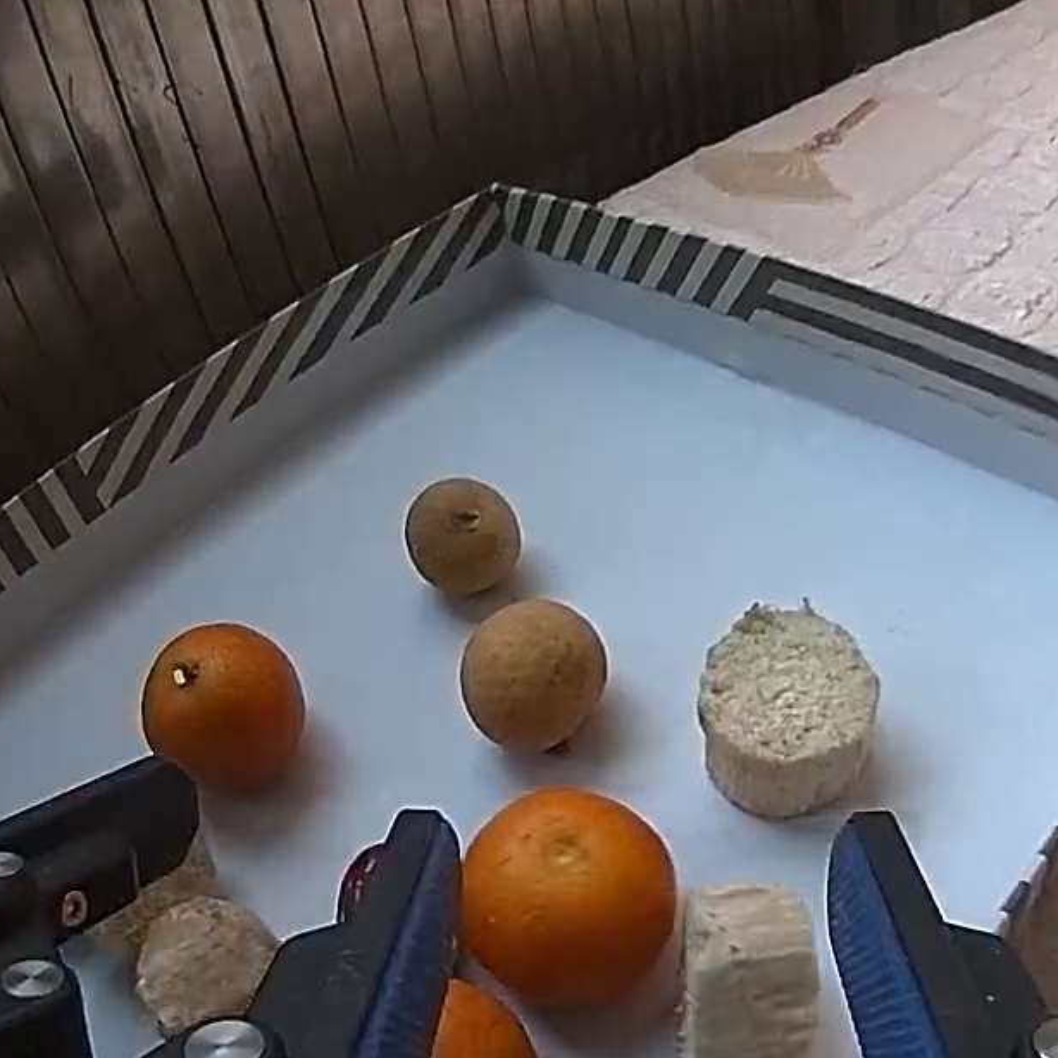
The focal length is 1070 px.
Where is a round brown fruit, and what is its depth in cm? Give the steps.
Position in the image: (536, 669)
Edges: (483, 733), (579, 613)
Apparent size = √((579 - 483)² + (733 - 613)²) = 154 px
Real size ≈ 2.8 cm
Depth = focal length · real size / apparent size = 1070 · 2.8 / 154 = 19.5 cm
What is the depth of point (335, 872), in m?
0.19
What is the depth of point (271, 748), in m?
0.19
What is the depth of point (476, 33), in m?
0.43
